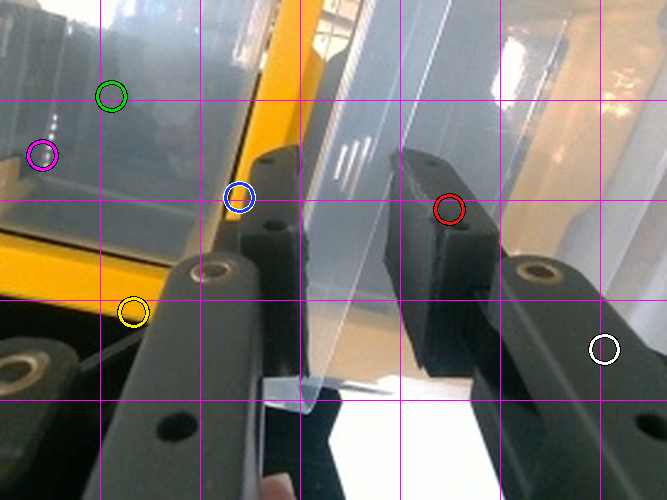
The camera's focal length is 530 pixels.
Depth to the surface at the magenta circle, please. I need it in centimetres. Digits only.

15.9

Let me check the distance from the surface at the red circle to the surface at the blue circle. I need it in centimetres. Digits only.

8.7

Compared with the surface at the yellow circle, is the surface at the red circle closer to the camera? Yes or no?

yes

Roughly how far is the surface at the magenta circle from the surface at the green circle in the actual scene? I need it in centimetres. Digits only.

2.8

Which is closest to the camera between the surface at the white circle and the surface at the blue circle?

surface at the white circle

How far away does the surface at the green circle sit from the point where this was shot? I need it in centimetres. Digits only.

15.8

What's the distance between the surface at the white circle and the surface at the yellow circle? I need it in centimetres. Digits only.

13.9

